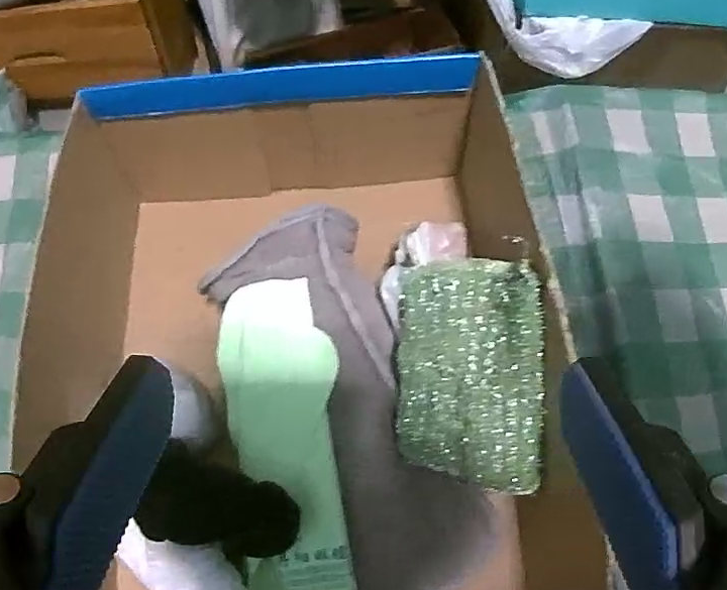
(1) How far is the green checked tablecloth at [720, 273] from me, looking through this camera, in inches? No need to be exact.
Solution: 15 inches
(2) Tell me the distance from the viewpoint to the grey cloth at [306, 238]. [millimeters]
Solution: 317 millimeters
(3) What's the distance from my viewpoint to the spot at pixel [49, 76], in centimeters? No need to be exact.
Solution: 81 centimeters
